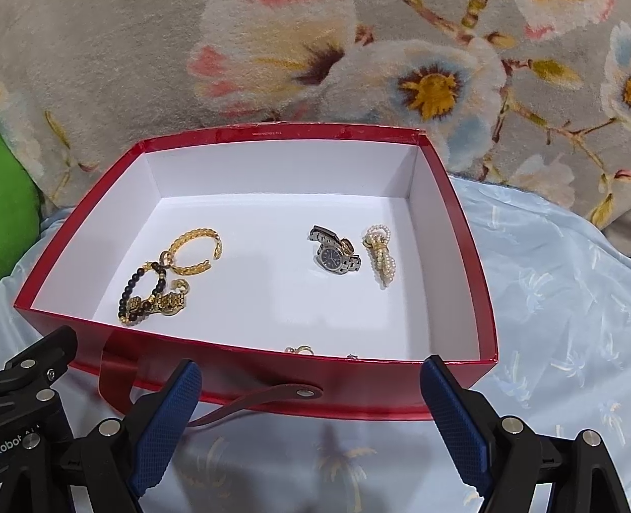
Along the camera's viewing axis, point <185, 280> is 0.27m out.
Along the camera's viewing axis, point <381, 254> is 0.28m out.
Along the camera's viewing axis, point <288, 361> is 0.14m out.
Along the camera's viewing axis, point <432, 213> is 0.26m out.
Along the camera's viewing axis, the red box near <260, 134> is 0.31m out.
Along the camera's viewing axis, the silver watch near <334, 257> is 0.28m out.
